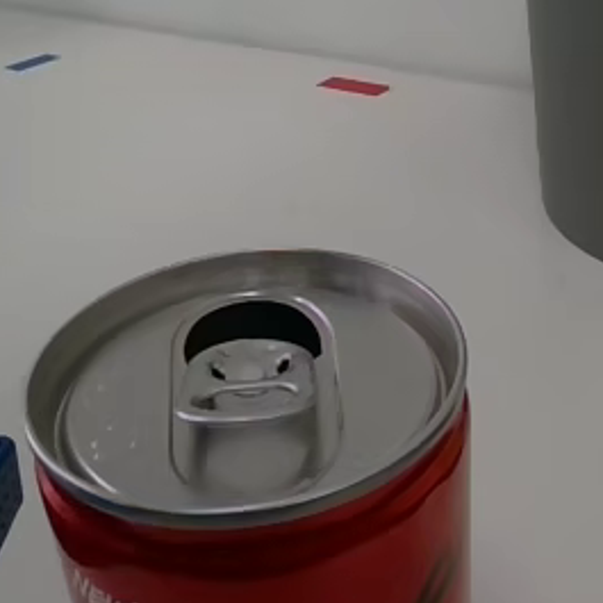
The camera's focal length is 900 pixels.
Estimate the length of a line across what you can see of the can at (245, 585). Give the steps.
Actual size: about 4.7 cm
Endpoints: (69, 585), (467, 585)
Apparent size = 467 - 69 = 398 px
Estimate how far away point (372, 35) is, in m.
0.574
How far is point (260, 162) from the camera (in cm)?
43.8
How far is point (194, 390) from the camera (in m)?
0.103
